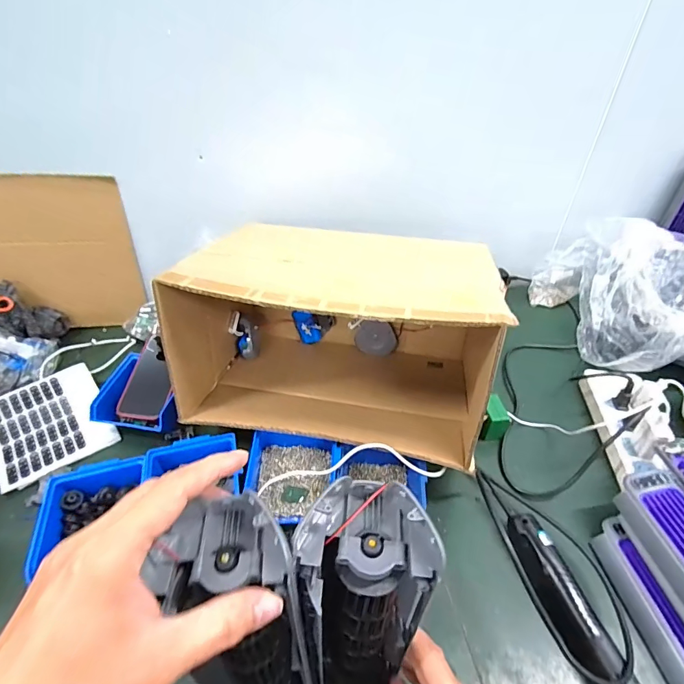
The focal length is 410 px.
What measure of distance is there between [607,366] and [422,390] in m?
0.323

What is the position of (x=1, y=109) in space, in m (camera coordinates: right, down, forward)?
(-0.606, -0.413, 0.729)

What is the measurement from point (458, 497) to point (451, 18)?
0.853 meters

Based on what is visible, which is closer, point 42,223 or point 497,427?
point 497,427

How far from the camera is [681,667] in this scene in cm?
42.8

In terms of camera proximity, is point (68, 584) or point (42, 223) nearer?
point (68, 584)

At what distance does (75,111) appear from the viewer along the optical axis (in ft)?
2.646

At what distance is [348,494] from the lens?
0.273m

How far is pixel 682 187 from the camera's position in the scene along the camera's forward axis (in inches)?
34.75

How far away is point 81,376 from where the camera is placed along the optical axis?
73.9 centimetres

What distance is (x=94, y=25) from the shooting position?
72.1 centimetres

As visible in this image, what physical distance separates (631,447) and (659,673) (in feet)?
0.906

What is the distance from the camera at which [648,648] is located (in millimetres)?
454

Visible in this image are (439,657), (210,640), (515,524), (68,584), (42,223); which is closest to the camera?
(68,584)

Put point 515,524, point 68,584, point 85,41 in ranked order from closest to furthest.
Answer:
1. point 68,584
2. point 515,524
3. point 85,41

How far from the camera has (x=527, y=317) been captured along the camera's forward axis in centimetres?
86.7

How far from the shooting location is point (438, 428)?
60.9 cm

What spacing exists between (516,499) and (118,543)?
50.9 cm

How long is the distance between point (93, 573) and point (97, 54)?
0.939m

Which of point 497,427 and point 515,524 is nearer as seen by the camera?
point 515,524

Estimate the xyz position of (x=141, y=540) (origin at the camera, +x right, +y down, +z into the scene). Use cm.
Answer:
(-10.0, 9.9, 20.4)

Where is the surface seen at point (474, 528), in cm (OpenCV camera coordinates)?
(17.3, 24.3, 53.6)

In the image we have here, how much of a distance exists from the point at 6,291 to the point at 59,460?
0.360 m
